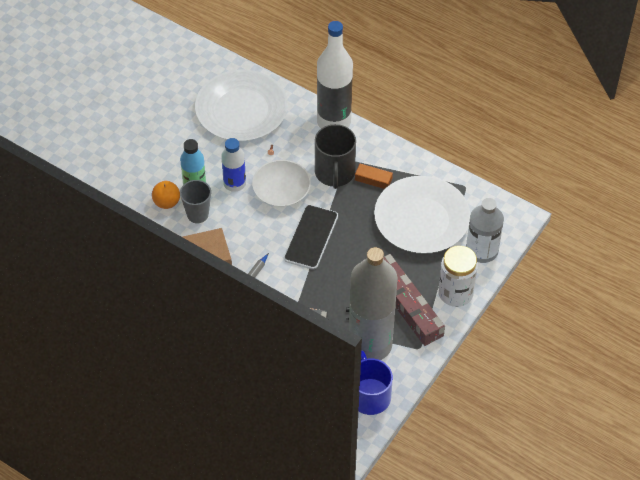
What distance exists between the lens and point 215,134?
3.416 m

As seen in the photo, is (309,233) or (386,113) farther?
(386,113)

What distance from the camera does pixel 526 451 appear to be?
4.048 m

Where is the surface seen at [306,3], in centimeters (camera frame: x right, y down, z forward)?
(-4.3, -75.0, 496.8)

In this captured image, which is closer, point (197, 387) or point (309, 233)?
point (197, 387)

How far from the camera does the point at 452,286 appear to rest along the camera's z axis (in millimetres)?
3119

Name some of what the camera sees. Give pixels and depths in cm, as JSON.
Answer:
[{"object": "bottle", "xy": [334, 80], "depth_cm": 330.1}]

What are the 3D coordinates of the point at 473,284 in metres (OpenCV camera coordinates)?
(0.307, 0.089, 3.137)

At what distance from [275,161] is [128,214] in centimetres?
78.7

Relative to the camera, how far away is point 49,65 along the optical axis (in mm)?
3557

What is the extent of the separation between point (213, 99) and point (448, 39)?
1.562m

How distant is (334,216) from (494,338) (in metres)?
1.090

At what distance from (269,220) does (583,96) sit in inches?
68.77

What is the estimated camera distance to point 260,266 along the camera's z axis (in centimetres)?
321.9

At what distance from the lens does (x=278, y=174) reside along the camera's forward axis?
3369 millimetres

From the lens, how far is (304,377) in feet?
8.705

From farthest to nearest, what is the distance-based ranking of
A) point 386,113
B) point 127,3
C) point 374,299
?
point 386,113 > point 127,3 > point 374,299

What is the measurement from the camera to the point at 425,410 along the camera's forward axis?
4.117 metres
